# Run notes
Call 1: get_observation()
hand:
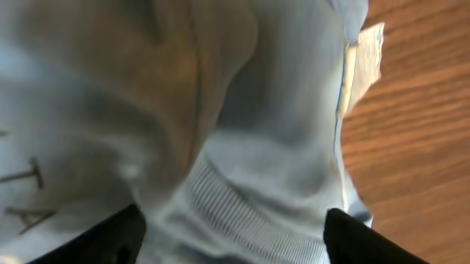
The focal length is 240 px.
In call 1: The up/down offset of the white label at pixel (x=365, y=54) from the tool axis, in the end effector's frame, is 5.6 centimeters up.
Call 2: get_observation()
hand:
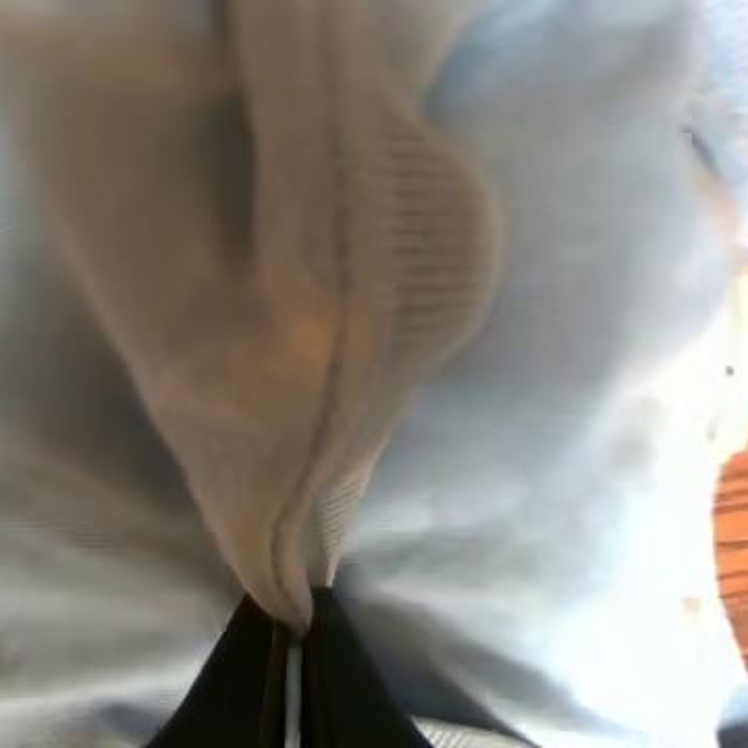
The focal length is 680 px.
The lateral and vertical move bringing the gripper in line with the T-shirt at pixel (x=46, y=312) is 2.9 centimeters to the left and 4.3 centimeters up.
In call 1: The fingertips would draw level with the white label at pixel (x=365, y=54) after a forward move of 5.0 centimeters.
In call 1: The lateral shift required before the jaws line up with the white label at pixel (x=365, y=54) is 6.4 centimeters to the right.
